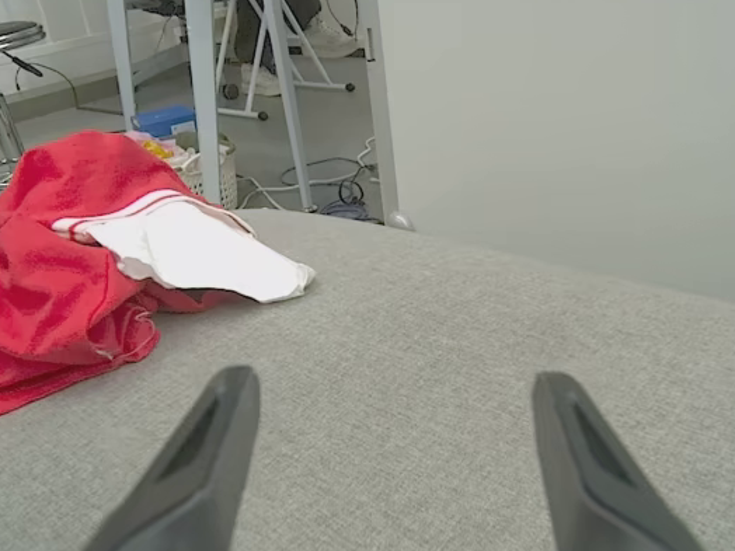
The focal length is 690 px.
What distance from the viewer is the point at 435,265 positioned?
44.5cm

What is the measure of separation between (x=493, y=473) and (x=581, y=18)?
465 mm

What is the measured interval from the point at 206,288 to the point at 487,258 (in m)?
0.18

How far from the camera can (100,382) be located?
14.06 inches

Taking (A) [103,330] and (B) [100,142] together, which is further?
(B) [100,142]

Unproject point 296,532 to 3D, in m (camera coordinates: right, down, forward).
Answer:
(-0.026, 0.094, 0.244)

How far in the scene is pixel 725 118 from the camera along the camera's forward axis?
1.789 feet

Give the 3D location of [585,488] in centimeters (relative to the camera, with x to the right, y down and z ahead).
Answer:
(2.6, 2.5, 8.0)

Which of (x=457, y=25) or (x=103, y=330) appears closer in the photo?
(x=103, y=330)

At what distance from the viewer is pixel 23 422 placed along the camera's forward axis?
13.17 inches

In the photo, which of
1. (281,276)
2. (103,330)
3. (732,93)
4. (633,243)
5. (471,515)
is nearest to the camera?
(471,515)

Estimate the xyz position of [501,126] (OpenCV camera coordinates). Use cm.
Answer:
(13.3, -14.7, 69.7)

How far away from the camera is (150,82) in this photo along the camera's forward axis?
292.7 cm

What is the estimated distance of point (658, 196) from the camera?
61.0 centimetres

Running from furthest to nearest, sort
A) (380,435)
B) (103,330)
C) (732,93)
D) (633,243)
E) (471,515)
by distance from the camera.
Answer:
(633,243)
(732,93)
(103,330)
(380,435)
(471,515)

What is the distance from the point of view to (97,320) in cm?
33.6

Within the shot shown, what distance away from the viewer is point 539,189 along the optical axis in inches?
27.34

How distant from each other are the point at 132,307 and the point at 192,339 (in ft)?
0.12

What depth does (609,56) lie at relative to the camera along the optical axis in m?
0.59

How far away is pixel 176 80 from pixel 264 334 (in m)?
2.78

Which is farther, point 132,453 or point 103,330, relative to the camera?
point 103,330

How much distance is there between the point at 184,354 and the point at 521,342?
17.7 cm

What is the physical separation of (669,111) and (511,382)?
14.63 inches
